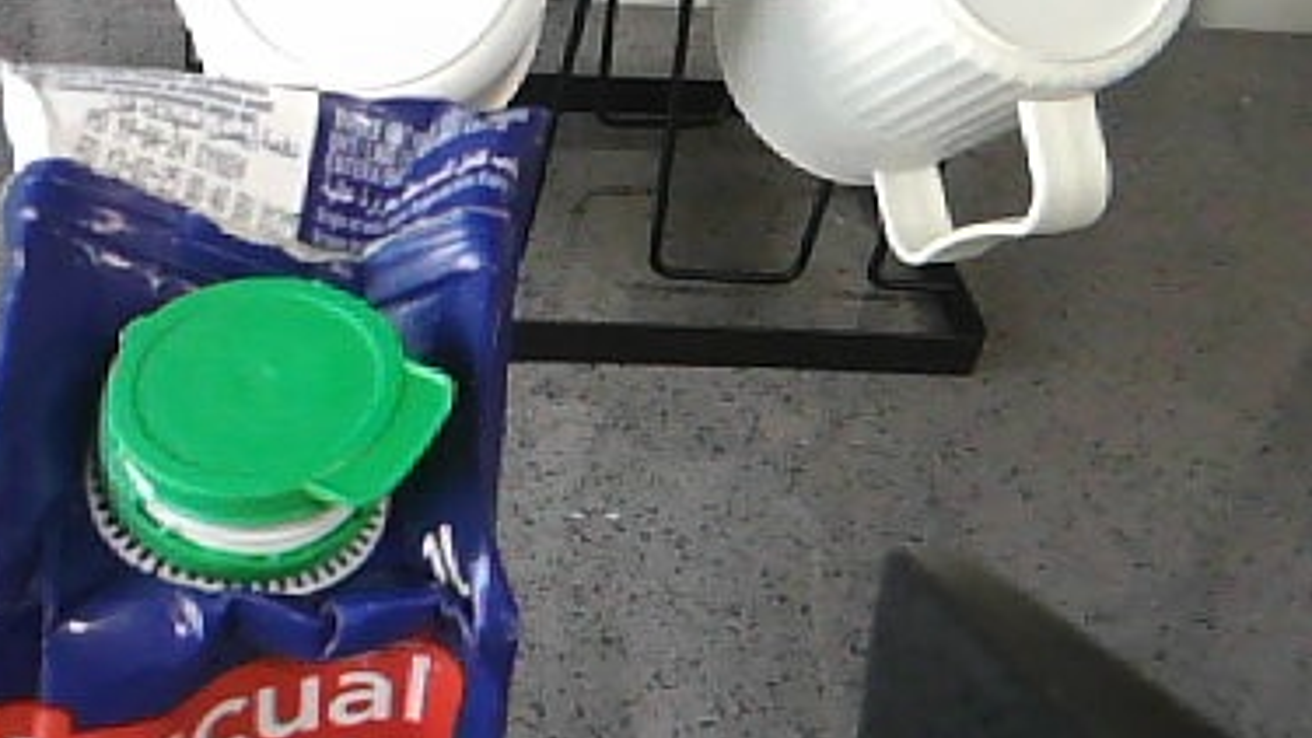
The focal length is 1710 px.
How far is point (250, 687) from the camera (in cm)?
17.2
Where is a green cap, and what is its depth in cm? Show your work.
Location: (271, 410)
Endpoints: (146, 543), (356, 298)
Size in the image = sqrt((356 - 146)^2 + (543 - 298)^2) = 323 px
True size ≈ 3.2 cm
Distance = focal length * true size / size in the image = 1710 * 3.2 / 323 = 16.9 cm
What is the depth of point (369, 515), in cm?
17.0
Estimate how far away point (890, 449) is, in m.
0.452
